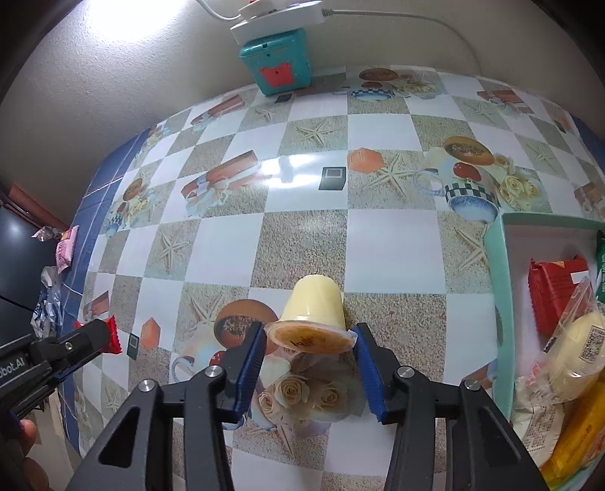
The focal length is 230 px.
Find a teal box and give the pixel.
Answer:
(278, 64)

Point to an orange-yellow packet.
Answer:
(574,442)

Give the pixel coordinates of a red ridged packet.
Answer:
(556, 286)

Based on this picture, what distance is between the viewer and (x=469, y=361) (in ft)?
0.36

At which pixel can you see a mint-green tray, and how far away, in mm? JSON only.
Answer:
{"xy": [498, 286], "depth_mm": 106}

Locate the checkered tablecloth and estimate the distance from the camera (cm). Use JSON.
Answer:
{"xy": [302, 241], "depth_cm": 16.4}

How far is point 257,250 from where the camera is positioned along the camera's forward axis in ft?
0.56

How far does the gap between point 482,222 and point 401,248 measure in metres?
0.07

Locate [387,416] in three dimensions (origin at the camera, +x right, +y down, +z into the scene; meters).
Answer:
(0.026, 0.050, 0.062)

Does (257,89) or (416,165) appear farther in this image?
(257,89)

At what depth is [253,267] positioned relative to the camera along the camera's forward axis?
16.7cm

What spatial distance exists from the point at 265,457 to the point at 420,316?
140 millimetres

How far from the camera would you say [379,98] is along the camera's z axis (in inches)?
8.07

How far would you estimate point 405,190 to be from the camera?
0.519ft

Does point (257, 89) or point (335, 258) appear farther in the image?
point (257, 89)

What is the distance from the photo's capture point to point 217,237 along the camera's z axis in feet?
0.61

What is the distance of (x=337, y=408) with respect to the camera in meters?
0.12

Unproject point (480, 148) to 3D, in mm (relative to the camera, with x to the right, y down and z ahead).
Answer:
(166, -113, 154)

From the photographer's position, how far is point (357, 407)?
0.388ft

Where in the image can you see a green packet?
(600, 272)

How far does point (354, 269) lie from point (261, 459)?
0.15 m

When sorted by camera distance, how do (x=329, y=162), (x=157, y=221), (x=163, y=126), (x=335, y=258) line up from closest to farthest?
(x=335, y=258) < (x=329, y=162) < (x=157, y=221) < (x=163, y=126)

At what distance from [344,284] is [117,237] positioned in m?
0.30
